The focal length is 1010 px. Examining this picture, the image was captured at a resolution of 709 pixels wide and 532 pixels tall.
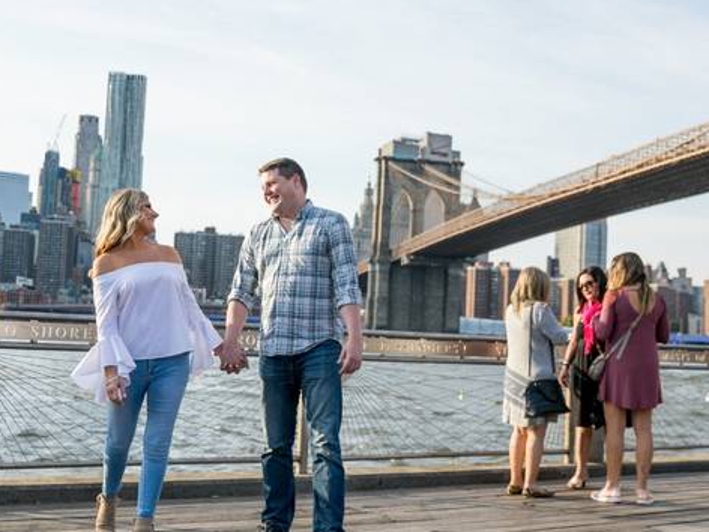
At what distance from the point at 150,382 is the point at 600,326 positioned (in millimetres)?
3007

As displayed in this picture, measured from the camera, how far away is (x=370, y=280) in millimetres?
52596

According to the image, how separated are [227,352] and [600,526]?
2.14 metres

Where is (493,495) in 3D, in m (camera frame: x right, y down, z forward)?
(0.79, 1.31, 5.92)

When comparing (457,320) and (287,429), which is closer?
(287,429)

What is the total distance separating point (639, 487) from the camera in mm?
5926

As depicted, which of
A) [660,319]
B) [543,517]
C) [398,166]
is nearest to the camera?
[543,517]

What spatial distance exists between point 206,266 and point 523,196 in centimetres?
3544

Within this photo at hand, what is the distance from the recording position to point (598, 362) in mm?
6062

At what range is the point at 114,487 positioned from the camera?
4138 millimetres

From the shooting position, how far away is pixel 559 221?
41.4 meters

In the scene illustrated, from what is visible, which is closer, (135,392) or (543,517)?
(135,392)

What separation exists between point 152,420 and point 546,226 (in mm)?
39022

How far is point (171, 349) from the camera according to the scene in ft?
13.0

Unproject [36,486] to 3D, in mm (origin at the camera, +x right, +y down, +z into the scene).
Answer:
(-1559, 1079, 4945)

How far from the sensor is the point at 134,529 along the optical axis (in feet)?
13.0

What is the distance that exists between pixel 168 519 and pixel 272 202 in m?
1.63

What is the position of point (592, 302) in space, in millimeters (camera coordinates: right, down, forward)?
(1501, 230, 6511)

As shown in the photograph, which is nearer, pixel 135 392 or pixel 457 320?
pixel 135 392

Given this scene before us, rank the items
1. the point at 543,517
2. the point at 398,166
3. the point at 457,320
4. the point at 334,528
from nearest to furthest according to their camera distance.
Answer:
the point at 334,528
the point at 543,517
the point at 457,320
the point at 398,166

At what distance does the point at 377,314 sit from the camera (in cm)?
4941

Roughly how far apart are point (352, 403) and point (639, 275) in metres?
2.08

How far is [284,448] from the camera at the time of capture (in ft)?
13.5
